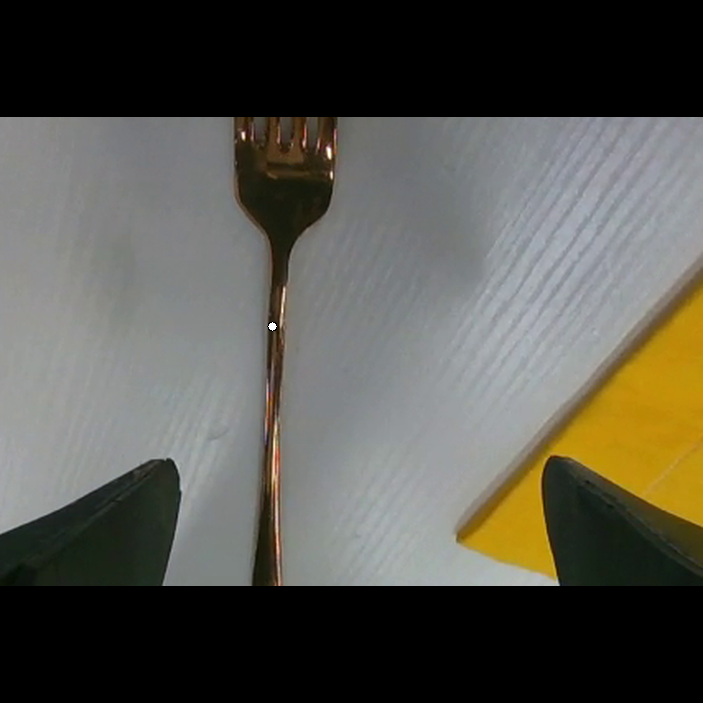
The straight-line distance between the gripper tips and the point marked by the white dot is 53 mm.
